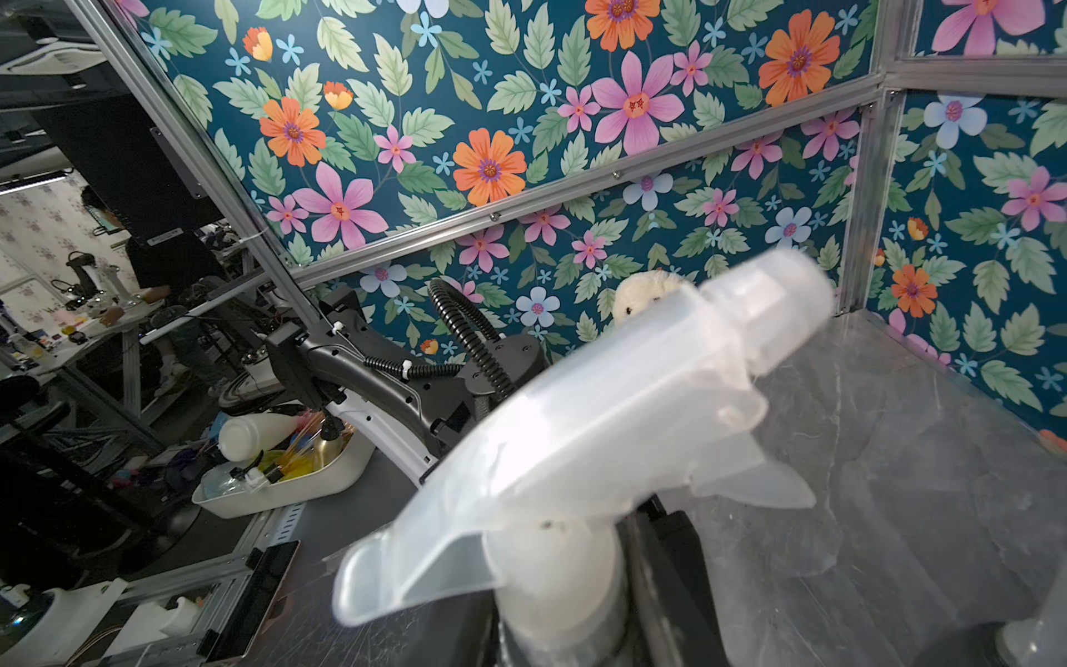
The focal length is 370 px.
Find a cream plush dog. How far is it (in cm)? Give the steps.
Pixel: (646, 285)
Edge pixels: (613, 307), (669, 272)
Span in pixels = √((669 - 613)² + (307 - 272)²) = 66 px
Actual span ≈ 11.3 cm
Depth = focal length × actual span / span in pixels = 370 × 11.3 / 66 = 63.3 cm
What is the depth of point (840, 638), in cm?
40.2
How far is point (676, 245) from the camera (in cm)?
69.7
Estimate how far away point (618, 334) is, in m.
0.068
